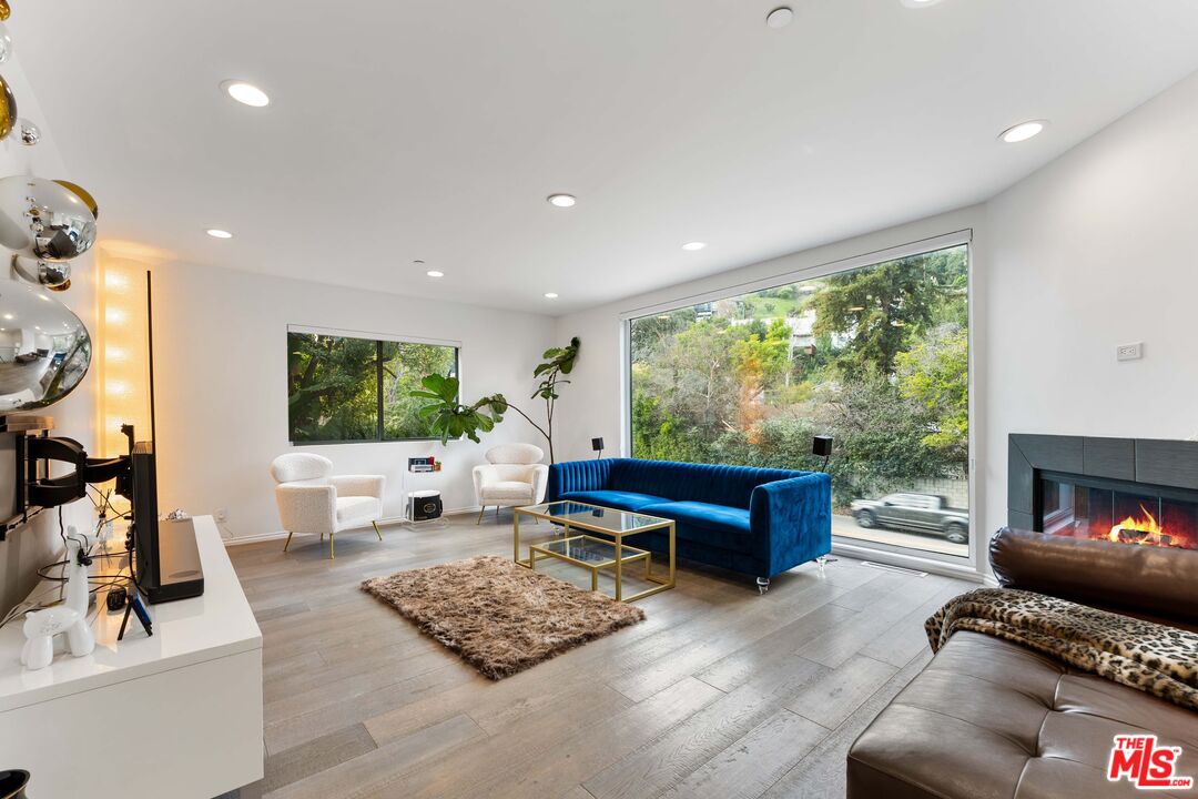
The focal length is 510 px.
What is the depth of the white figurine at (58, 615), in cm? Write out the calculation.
Opposite edges: (74, 531), (74, 657)
Physical size ~ 30.7 cm
Apparent size = 657 - 531 = 126 px
Distance from the camera = focal length * physical size / apparent size = 510 * 30.7 / 126 = 124.3 cm
